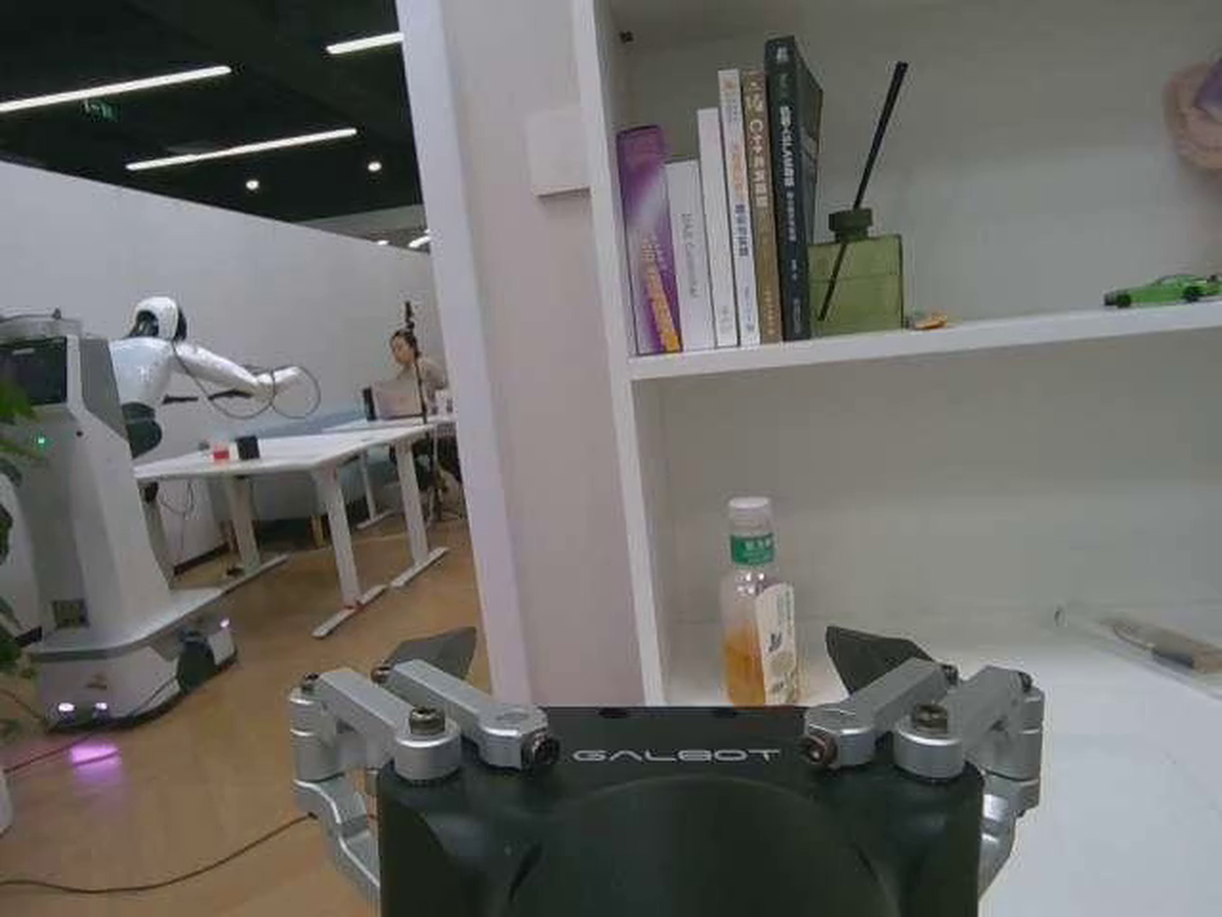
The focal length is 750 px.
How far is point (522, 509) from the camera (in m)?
0.96
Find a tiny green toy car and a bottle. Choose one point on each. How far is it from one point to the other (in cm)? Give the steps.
Tiny green toy car: at (1180, 287), depth: about 63.3 cm
Bottle: at (757, 602), depth: about 68.0 cm
Difference in the image plane: about 44.8 cm
Depth difference = 68.0 - 63.3 = 4.7 cm
Straight-line distance = sqrt(difference in the image plane^2 + depth difference^2) = sqrt(44.8^2 + 4.7^2) = 45.0 cm
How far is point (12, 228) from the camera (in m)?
3.41
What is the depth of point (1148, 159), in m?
0.77
